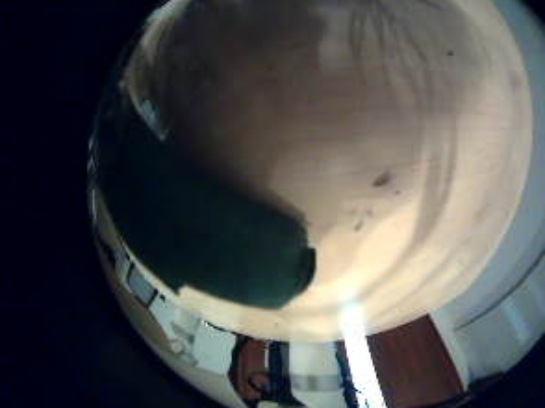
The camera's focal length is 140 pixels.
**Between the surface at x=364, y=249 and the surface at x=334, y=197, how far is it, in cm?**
About 3.0cm

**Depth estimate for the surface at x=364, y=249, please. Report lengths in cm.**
About 5.0cm

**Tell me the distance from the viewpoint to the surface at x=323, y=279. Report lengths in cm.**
About 6.6cm

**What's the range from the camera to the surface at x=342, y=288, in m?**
About 0.069m

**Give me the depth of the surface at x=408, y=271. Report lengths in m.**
About 0.052m

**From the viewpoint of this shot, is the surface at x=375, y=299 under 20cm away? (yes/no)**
Yes

